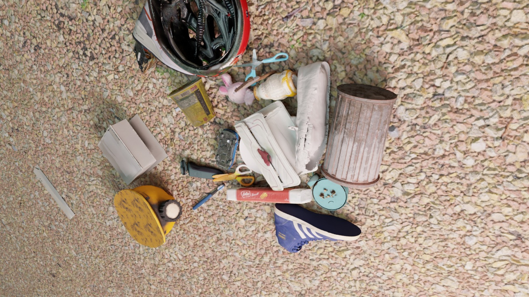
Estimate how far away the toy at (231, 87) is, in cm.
95.8
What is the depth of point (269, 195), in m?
0.99
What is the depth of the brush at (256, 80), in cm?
86.2
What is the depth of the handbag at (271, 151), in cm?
92.2
